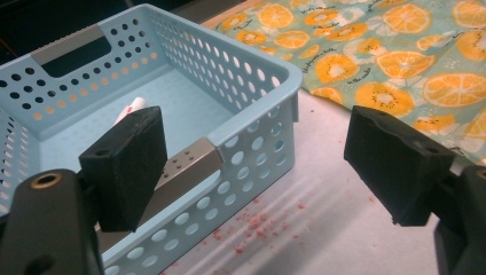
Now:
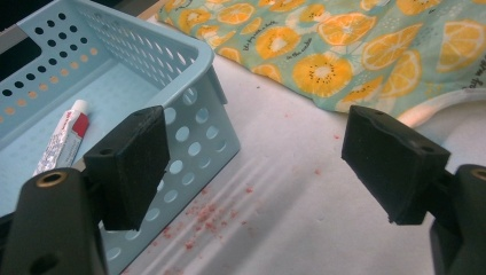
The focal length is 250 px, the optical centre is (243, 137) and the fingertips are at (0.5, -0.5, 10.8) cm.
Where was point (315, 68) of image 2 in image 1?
[377, 94]
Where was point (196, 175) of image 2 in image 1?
[255, 184]
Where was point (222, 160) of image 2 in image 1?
[278, 174]
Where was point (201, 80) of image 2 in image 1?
[285, 97]
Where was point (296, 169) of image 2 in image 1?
[349, 193]
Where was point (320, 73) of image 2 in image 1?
[383, 99]
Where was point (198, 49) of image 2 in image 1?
[288, 70]
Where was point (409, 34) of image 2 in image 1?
[474, 84]
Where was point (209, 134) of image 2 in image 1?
[276, 147]
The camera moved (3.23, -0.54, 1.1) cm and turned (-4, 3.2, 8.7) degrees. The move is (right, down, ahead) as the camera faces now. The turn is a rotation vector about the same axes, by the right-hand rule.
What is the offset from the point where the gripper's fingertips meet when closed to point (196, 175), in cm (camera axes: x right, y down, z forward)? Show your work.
In image 1: (255, 184)
Lens distortion: small
Corrected for the turn = (255, 184) rotated by (4, -3.2, -8.7) degrees = (247, 165)
Disparity in x = 247 − 196 = 51 px
Pixels from centre = 247 − 243 = 4 px
Depth = (focal length × move right − pixels from centre × move ahead) ÷ disparity = (250 × 3.23 − 4 × 1.1) ÷ 51 = (807.5 − 4.4) ÷ 51 = 803.1 ÷ 51 = 15.7 cm
Right of the camera = (x − centre x) × depth ÷ focal length = (196 − 243) × 15.7 ÷ 250 = -3.0 cm
Down from the camera = (y − centre y) × depth ÷ focal length = (175 − 137) × 15.7 ÷ 250 = 2.4 cm
From the fingertips = (right, down, depth) − fingertips = (-3.0, 2.4, 15.7) − (0.5, -0.5, 10.8) = (-3.5, 2.9, 4.9) cm
Would closing now pinch that exact spot? no
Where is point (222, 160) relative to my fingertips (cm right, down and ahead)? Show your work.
In image 1: (278, 174)
Lens distortion: small
Corrected for the turn = (278, 174) rotated by (4, -3.2, -8.7) degrees = (268, 152)
Disparity in x = 268 − 222 = 46 px
Pixels from centre = 268 − 243 = 25 px
Depth = (focal length × move right − pixels from centre × move ahead) ÷ disparity = (250 × 3.23 − 25 × 1.1) ÷ 46 = (807.5 − 27.5) ÷ 46 = 780 ÷ 46 = 17.0 cm
Right of the camera = (x − centre x) × depth ÷ focal length = (222 − 243) × 17.0 ÷ 250 = -1.4 cm
Down from the camera = (y − centre y) × depth ÷ focal length = (160 − 137) × 17.0 ÷ 250 = 1.6 cm
From the fingertips = (right, down, depth) − fingertips = (-1.4, 1.6, 17.0) − (0.5, -0.5, 10.8) = (-1.9, 2.1, 6.2) cm
Would closing now pinch that exact spot? no
